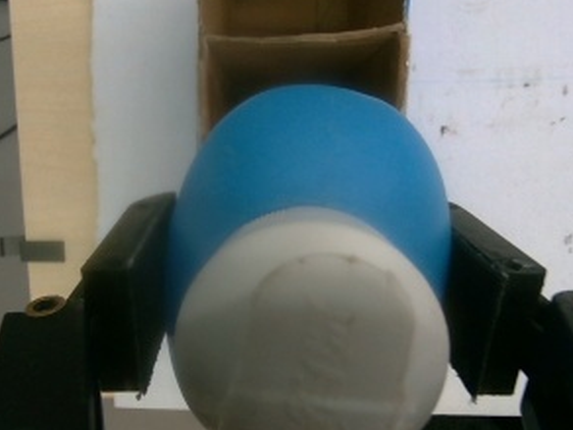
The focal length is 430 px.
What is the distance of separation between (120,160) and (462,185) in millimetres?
299

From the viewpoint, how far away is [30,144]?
0.378m

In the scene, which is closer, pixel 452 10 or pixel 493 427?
pixel 452 10

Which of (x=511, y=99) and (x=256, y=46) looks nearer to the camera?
(x=256, y=46)

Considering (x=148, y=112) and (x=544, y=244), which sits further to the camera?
(x=544, y=244)

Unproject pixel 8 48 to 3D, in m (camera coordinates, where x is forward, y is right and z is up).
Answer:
(0.962, -0.671, 0.404)

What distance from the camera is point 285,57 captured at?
235 millimetres

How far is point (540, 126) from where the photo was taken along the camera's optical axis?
375 mm

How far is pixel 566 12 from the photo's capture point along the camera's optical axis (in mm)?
365

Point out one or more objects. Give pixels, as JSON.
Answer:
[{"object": "white ribbed-looking cap", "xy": [312, 332]}]

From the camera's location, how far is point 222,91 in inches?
10.51

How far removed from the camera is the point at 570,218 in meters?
0.385

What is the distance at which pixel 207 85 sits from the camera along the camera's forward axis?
0.203 m

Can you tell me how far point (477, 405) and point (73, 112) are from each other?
1.499 feet

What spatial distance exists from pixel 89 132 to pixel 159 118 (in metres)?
0.071

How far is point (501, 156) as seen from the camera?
377 mm

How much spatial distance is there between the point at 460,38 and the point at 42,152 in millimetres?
383

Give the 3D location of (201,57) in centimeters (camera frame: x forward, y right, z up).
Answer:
(19.7, -4.1, 7.4)
